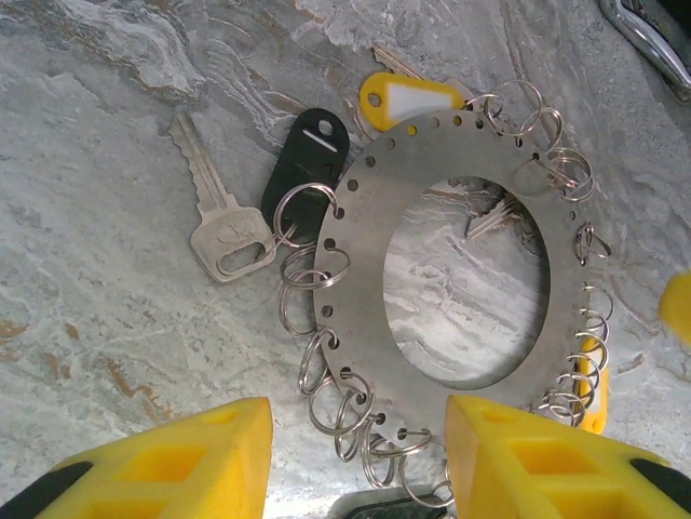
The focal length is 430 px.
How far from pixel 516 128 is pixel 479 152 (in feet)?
0.118

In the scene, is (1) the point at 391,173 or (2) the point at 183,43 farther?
(1) the point at 391,173

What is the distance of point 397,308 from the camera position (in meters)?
0.163

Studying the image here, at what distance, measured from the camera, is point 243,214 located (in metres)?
0.136

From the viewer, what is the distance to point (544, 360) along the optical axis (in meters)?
0.190

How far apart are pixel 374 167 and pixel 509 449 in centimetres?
10.9

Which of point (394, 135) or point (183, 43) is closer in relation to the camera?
point (183, 43)

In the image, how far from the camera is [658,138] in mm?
249

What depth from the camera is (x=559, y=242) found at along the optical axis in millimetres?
192

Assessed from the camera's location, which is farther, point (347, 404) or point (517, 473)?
point (347, 404)

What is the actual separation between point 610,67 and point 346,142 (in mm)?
177

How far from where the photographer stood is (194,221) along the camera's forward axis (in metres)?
0.131

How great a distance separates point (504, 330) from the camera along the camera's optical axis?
18.6 cm

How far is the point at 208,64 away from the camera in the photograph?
13.5 centimetres

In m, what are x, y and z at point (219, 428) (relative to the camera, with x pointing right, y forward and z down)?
(-0.023, 0.075, 0.030)

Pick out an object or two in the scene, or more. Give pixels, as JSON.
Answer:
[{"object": "keyring", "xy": [362, 281]}]

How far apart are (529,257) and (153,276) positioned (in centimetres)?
15.8

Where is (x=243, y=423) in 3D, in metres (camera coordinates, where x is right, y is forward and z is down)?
(-0.019, 0.077, 0.030)
